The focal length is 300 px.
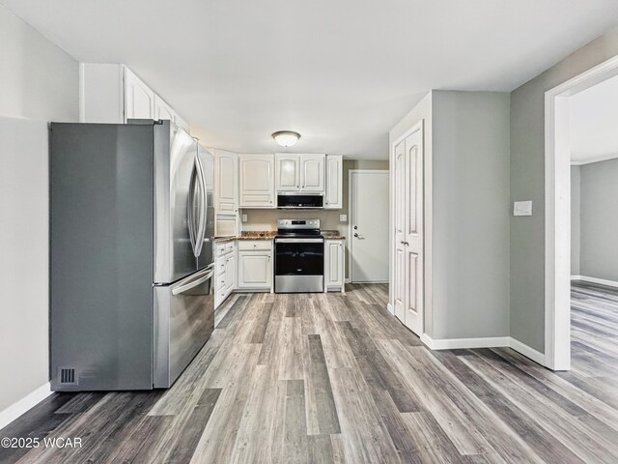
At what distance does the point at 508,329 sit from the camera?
270cm

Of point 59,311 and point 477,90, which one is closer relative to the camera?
point 59,311

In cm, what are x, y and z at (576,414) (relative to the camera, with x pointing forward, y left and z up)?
(170, -153, -104)

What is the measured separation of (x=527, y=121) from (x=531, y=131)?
112 millimetres

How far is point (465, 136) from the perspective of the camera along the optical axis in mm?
2672

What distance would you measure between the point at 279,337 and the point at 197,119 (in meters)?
2.53

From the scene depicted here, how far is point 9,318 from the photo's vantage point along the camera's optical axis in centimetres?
164

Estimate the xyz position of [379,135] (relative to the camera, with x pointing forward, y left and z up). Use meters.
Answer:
(4.00, -0.94, 1.29)

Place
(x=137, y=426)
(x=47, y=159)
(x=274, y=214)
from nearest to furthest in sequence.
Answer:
(x=137, y=426) < (x=47, y=159) < (x=274, y=214)

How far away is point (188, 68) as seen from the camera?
2.25 m

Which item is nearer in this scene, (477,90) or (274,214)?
(477,90)

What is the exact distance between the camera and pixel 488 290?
2688mm

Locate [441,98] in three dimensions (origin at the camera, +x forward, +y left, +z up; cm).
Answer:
(266, -118, 119)

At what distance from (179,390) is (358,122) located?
310 cm

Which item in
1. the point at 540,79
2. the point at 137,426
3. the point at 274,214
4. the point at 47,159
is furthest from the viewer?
the point at 274,214

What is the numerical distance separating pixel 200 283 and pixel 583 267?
7.12m

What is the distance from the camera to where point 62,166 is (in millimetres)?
1902

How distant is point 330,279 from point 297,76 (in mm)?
3177

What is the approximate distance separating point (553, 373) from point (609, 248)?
15.9 feet

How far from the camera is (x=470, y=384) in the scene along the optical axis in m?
2.04

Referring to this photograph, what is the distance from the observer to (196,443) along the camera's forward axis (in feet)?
4.84

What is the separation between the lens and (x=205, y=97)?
2.76 m

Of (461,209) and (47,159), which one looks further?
(461,209)
